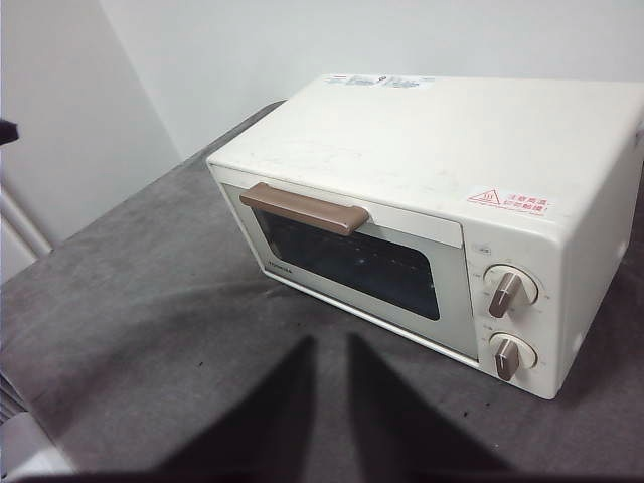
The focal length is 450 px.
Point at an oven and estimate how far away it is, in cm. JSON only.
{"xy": [432, 172], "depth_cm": 34.7}
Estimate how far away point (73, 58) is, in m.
1.38
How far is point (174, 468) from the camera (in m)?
0.07
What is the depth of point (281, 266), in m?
0.55
